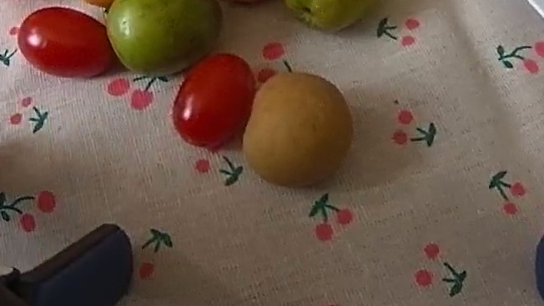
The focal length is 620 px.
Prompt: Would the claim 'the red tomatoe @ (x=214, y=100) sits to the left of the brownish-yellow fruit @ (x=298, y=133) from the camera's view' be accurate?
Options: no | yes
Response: yes

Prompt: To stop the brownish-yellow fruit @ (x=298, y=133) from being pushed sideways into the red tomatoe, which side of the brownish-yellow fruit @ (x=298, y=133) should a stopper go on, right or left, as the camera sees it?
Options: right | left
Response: left

